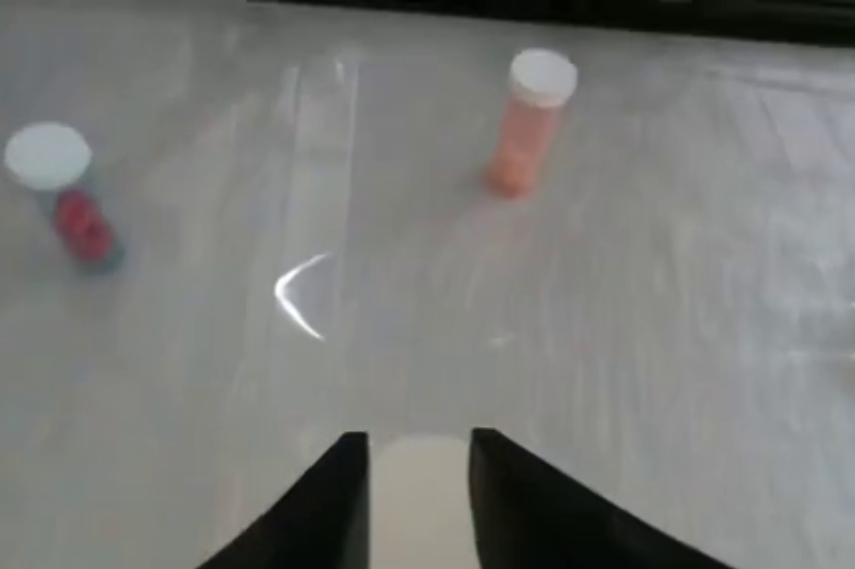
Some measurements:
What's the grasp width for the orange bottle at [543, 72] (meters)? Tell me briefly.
About 0.021 meters.
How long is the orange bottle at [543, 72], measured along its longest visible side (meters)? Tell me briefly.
About 0.063 meters, I think.
